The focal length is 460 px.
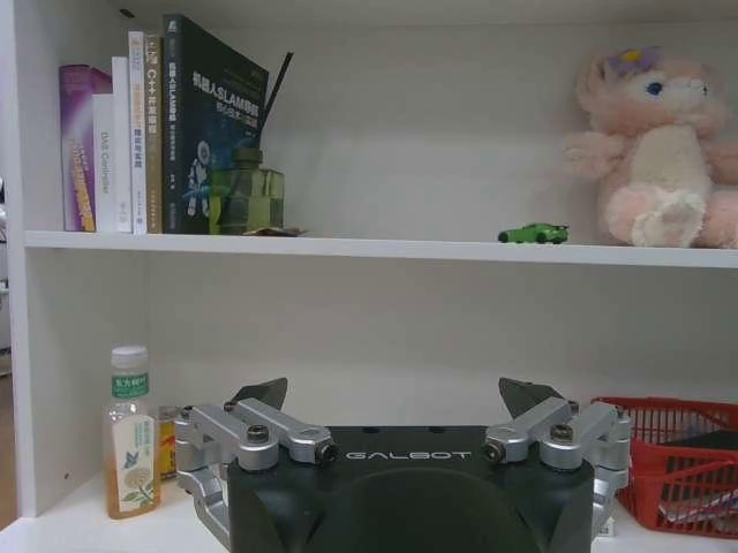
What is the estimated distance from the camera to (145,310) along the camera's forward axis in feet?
2.465

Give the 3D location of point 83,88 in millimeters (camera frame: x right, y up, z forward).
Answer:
(-351, 239, 550)

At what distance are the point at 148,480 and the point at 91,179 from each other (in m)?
0.381

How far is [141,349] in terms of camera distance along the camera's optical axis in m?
0.562

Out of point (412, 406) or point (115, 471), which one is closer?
point (115, 471)

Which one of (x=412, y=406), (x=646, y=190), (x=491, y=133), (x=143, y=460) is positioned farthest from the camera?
(x=412, y=406)

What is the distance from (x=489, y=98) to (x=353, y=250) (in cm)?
37.0

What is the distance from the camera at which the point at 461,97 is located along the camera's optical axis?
0.679 meters

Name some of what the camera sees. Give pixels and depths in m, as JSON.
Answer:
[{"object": "tiny green toy car", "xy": [533, 234], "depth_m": 0.519}]

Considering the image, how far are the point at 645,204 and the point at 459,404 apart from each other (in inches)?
15.65

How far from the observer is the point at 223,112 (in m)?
0.617

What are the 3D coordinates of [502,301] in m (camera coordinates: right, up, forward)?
(0.203, -0.028, 0.702)

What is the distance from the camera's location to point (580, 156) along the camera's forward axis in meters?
0.569

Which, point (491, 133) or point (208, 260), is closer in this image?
point (491, 133)

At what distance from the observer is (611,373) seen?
0.697m

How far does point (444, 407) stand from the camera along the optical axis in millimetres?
727

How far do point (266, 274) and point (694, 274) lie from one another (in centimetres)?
65.4

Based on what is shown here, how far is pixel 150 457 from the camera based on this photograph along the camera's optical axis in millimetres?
555
